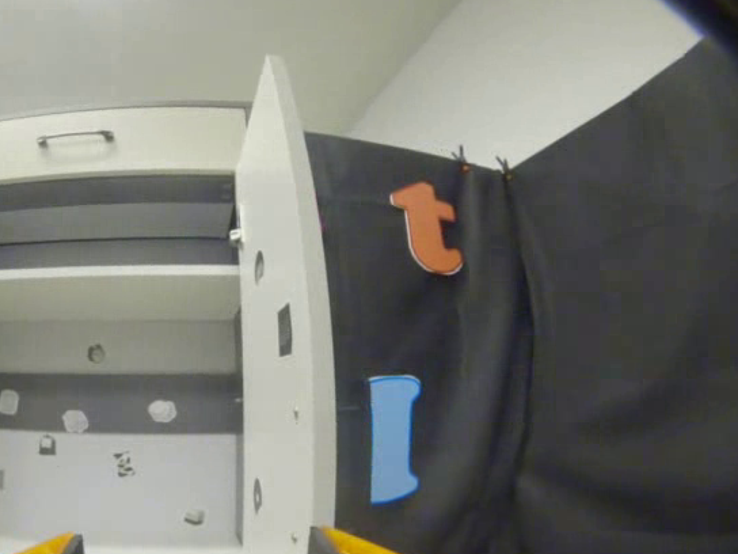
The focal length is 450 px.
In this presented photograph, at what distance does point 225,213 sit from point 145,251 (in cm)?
18.7

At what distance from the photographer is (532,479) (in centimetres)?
96.3

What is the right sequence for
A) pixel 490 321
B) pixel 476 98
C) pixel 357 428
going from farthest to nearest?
1. pixel 476 98
2. pixel 490 321
3. pixel 357 428

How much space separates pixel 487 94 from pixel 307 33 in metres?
0.862

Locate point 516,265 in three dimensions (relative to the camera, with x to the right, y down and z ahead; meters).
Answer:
(0.429, -0.053, 1.208)

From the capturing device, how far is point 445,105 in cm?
175.6

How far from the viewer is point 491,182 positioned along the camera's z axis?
1338 mm

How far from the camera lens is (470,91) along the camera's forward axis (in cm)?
163.2

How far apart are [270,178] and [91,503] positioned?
0.674 meters

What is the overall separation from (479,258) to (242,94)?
5.220 feet

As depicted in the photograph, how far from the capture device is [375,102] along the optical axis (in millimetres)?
2268

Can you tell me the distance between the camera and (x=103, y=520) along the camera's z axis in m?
0.530

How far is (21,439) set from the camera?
0.521 meters

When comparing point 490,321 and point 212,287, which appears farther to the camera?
point 490,321

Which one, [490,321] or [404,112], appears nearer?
[490,321]

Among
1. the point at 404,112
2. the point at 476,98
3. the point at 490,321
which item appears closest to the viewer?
the point at 490,321

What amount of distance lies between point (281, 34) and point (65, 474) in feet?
6.753

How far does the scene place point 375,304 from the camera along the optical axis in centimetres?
97.3

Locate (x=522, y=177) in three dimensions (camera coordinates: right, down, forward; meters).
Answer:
(0.513, -0.362, 1.303)

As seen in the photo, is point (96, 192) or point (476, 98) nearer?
point (96, 192)

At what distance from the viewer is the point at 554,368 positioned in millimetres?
1045

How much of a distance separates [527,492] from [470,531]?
187mm

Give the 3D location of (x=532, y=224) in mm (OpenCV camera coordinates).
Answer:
(500, -189, 1239)
